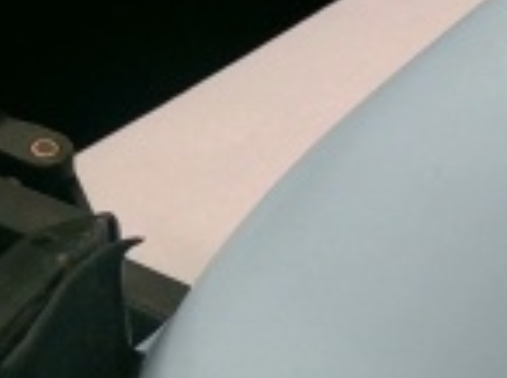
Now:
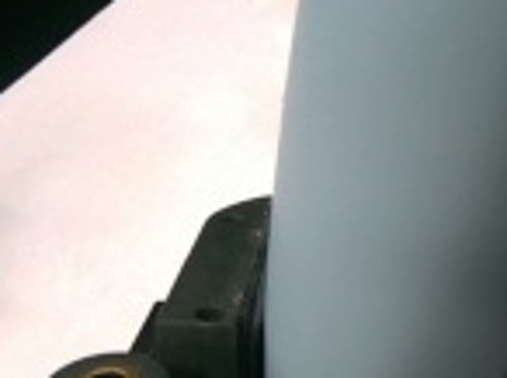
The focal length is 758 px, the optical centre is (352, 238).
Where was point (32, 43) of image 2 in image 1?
[211, 76]
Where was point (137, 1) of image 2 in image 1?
out of view
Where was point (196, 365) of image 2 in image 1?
on the gripper
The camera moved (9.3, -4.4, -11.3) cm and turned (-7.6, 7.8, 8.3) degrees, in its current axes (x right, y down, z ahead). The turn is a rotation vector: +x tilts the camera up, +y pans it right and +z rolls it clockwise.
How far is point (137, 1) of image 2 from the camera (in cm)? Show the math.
In image 1: out of view, so can't triangulate
Depth ≈ 61.7 cm
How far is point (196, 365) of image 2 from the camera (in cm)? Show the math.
In image 1: it moves with the camera, so can't triangulate
Depth ≈ 7.6 cm
